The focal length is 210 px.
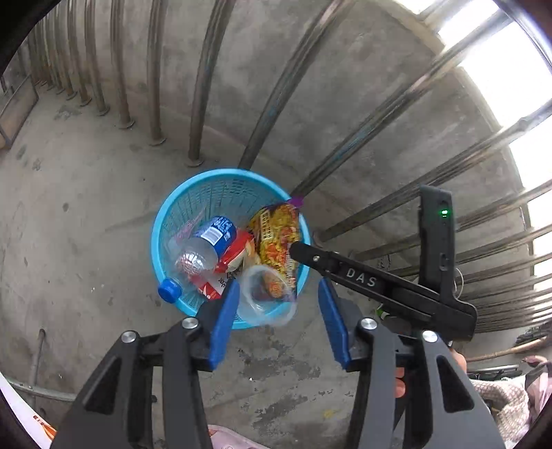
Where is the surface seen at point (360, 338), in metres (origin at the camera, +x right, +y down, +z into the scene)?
(0.033, 0.042, 0.073)

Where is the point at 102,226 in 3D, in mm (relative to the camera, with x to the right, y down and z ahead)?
(-419, -14, 384)

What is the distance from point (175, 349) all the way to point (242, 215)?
35.1 cm

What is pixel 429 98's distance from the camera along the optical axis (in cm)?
25.2

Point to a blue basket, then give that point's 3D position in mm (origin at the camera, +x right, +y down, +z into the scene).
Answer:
(162, 221), at (-158, -15, 264)

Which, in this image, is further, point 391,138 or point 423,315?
point 391,138

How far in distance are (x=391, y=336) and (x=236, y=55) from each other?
50.6 cm

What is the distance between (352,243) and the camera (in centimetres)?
63.9

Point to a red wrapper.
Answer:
(235, 252)

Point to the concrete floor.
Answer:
(79, 193)

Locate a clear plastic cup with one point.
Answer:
(262,297)

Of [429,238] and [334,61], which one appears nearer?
[429,238]

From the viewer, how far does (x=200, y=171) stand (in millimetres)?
520

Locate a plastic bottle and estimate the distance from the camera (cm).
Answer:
[207, 245], 29.4 cm

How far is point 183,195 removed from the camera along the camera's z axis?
290 millimetres

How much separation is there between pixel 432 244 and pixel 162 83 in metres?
0.686

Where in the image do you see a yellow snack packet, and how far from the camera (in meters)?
(276, 235), 0.330 meters

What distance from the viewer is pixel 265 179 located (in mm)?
345

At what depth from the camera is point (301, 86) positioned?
35.3 cm

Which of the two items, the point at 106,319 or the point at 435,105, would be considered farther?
the point at 106,319

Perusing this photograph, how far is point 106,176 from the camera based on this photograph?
41.4 centimetres

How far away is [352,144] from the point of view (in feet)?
0.940

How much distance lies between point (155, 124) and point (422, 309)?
2.046 feet
